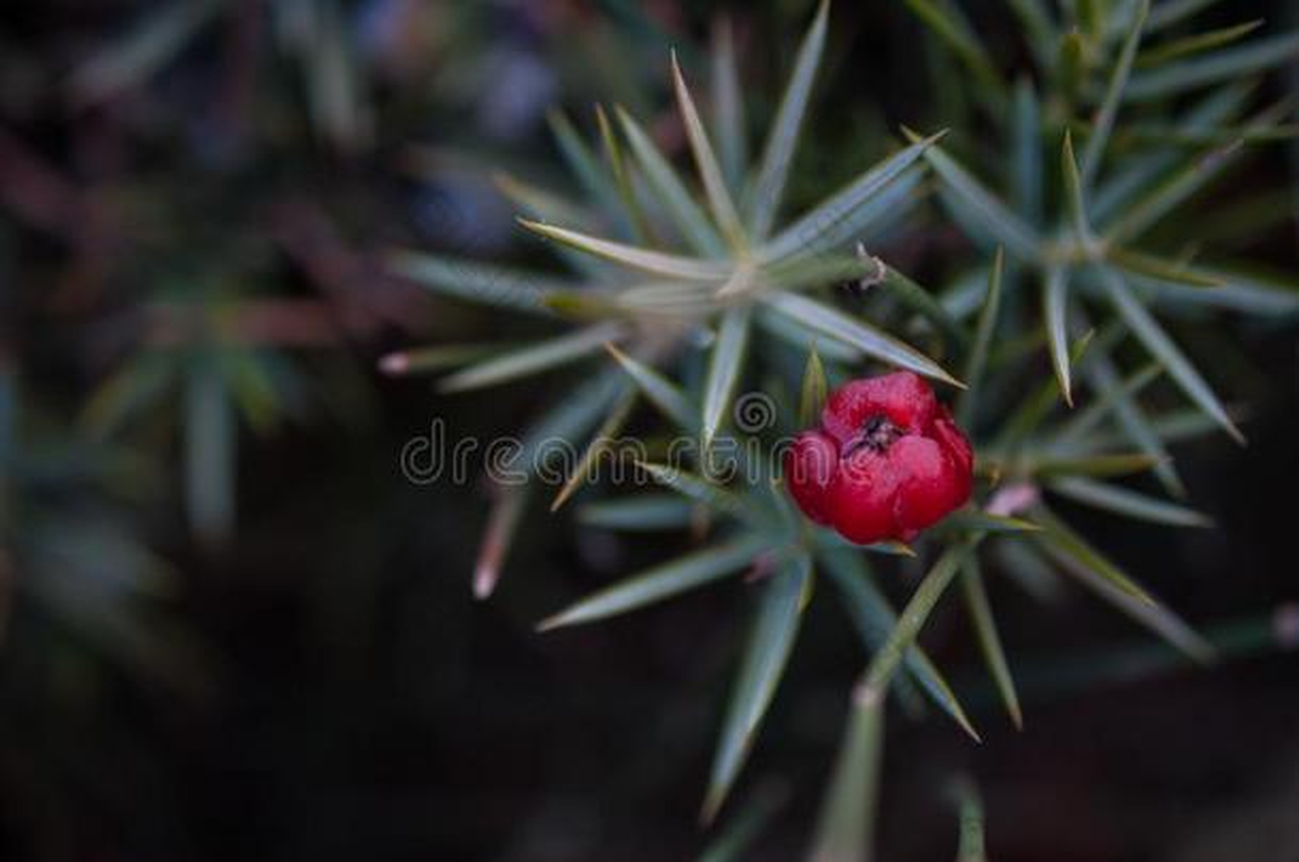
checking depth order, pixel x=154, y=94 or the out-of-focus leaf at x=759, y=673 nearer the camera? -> the out-of-focus leaf at x=759, y=673
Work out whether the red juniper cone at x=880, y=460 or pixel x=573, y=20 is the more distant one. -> pixel x=573, y=20
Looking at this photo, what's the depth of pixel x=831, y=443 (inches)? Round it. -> 4 inches
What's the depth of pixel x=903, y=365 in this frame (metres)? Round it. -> 0.11 metres
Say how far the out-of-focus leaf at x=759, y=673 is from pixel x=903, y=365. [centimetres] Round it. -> 2 centimetres
